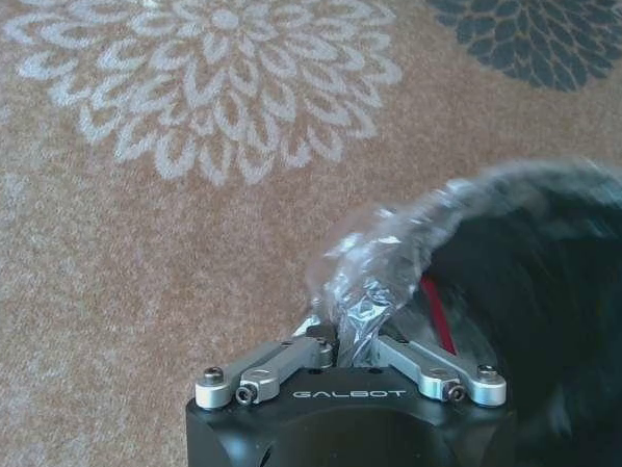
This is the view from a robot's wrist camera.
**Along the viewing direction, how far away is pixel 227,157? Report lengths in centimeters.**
44.4 centimeters

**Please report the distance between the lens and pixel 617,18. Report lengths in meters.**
0.669 meters

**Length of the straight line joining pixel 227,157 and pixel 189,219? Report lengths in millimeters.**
81 millimeters

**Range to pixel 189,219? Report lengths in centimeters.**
41.3 centimeters

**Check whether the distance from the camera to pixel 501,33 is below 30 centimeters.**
No

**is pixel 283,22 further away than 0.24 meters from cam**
Yes

